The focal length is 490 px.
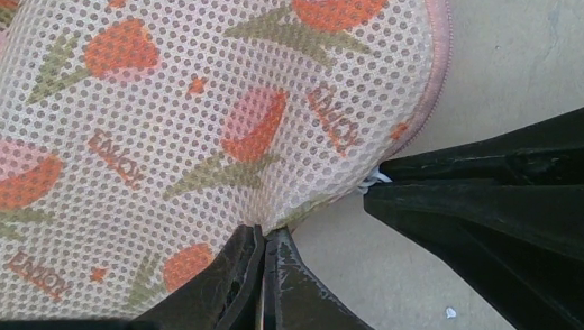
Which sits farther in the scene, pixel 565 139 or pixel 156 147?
pixel 156 147

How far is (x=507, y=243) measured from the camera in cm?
11.7

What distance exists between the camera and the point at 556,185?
0.097 metres

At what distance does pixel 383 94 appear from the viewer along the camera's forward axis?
12.9 cm

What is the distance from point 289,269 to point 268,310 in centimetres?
1.9

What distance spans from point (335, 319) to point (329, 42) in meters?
0.083

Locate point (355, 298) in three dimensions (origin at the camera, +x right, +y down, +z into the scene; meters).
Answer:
(0.031, 0.065, 0.238)

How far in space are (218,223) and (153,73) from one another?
5.3 cm

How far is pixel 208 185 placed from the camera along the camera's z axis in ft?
0.518

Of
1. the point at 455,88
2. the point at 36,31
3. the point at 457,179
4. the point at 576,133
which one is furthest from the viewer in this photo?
the point at 455,88

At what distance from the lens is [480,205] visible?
109 millimetres

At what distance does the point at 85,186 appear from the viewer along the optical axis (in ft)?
0.510

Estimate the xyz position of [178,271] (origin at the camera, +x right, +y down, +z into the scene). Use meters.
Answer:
(-0.039, 0.036, 0.164)

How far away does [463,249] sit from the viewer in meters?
0.133

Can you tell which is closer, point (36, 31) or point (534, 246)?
point (534, 246)

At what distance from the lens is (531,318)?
12.7 cm

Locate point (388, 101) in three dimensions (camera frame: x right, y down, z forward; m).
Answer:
(0.026, -0.017, 0.129)

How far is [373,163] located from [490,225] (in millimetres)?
35

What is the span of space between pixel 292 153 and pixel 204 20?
54 millimetres

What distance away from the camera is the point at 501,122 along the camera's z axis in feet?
0.819

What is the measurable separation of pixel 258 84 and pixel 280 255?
60 mm

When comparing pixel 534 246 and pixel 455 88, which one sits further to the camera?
pixel 455 88

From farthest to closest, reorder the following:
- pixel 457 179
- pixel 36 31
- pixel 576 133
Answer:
1. pixel 36 31
2. pixel 457 179
3. pixel 576 133
